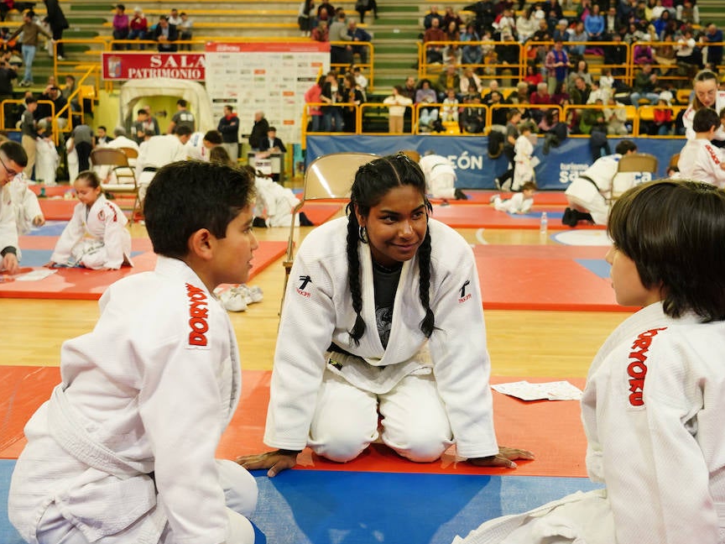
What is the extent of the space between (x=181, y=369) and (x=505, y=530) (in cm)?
98

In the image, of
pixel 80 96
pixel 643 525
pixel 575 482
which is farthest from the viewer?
pixel 80 96

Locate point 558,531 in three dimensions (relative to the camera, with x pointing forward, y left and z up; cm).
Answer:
(215, -50, -66)

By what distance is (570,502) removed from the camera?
2276 millimetres

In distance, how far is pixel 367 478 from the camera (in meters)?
3.15

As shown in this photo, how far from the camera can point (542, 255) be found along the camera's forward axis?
334 inches

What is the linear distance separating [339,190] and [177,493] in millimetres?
4155

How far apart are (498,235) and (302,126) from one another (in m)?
8.39

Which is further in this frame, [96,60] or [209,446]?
[96,60]

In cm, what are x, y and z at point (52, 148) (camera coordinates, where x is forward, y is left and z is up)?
(1728, 629, 251)

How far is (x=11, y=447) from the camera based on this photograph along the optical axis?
3337 mm

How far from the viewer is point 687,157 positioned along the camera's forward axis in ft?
25.2

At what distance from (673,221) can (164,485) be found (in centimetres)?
134

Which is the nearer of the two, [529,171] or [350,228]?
[350,228]

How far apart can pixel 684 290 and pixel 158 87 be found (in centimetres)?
1761

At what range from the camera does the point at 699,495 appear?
1740 millimetres

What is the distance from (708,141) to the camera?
767 cm

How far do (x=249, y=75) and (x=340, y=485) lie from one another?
52.5 feet

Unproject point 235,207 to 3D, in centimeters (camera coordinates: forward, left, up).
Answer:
(231, 35, 17)

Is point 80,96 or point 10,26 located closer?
point 80,96

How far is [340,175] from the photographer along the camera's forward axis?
241 inches

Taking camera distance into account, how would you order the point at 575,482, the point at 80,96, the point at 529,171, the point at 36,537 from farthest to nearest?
1. the point at 80,96
2. the point at 529,171
3. the point at 575,482
4. the point at 36,537

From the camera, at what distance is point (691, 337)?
186cm
